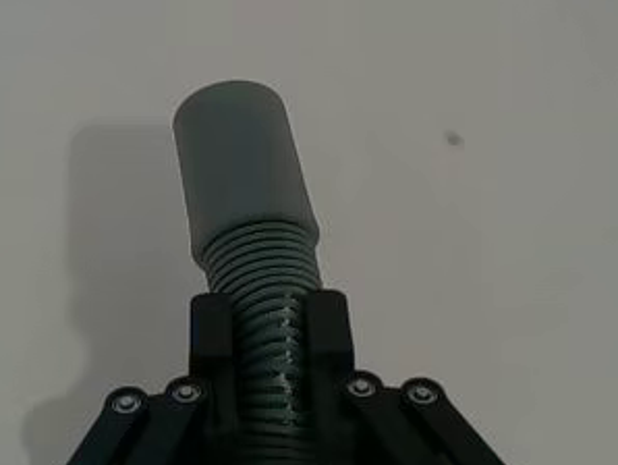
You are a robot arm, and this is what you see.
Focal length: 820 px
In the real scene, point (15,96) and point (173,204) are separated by 6.3 cm, point to point.
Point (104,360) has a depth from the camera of 21.6 cm.
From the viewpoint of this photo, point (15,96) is 25.3 cm away.
